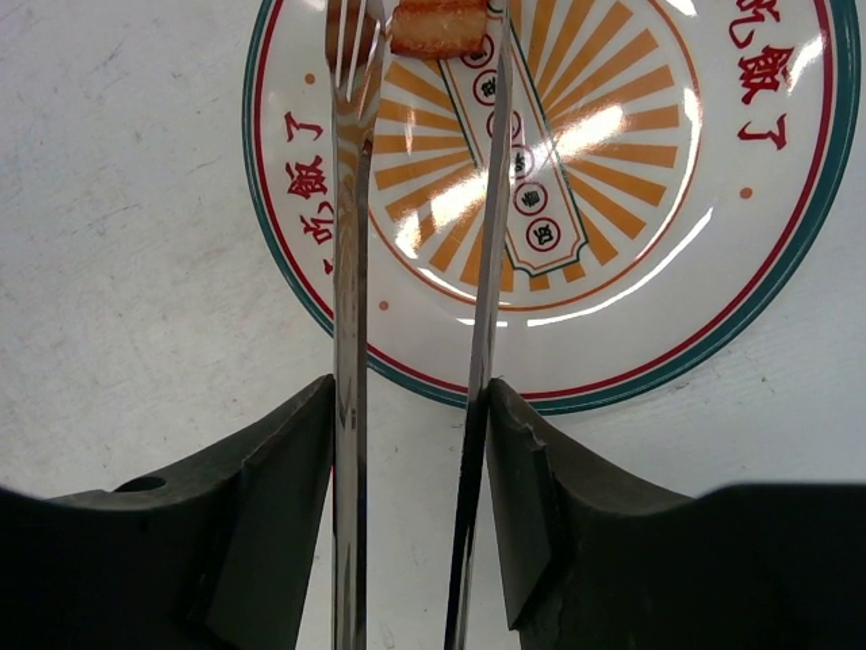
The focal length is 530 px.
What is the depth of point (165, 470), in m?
0.085
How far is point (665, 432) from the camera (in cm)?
20.7
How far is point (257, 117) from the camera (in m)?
0.195
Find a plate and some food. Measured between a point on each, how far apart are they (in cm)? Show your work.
Plate: pixel (684, 127), depth ≈ 18.0 cm
Food: pixel (428, 27), depth ≈ 18.3 cm
Gap in the image plane ≈ 9.5 cm
Depth gap = 18.3 − 18.0 = 0.3 cm
Total distance = √(gap in the image plane² + depth gap²) = √(9.5² + 0.3²) = 9.5 cm
